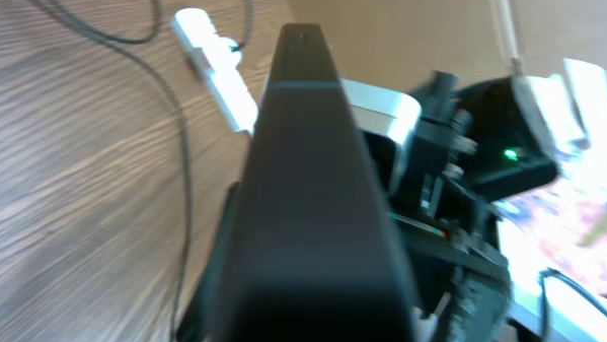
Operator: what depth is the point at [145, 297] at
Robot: It's roughly 40.0 cm from the lens.
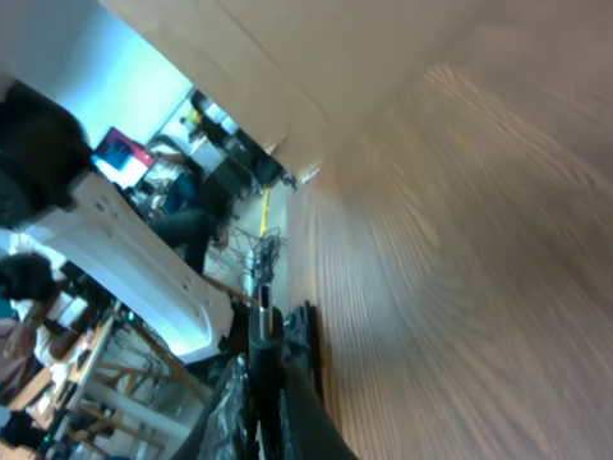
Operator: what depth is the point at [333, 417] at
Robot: It's roughly 45.9 cm from the lens.
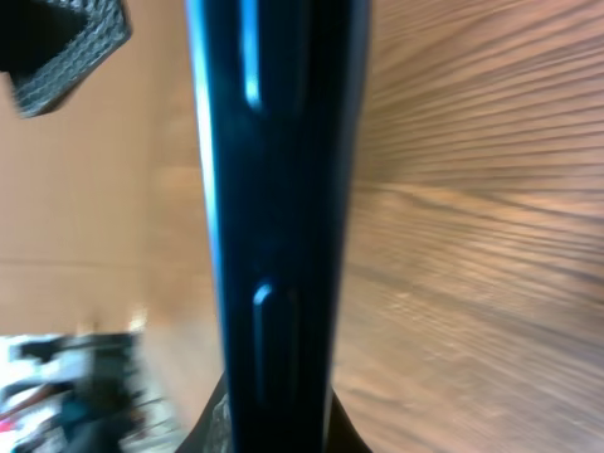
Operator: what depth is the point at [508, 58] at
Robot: It's roughly 26.5 cm from the lens.
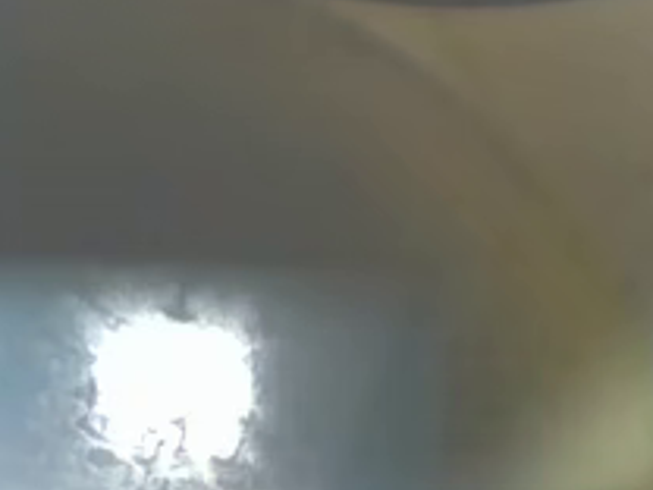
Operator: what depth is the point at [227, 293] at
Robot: It's roughly 7.4 cm from the lens.
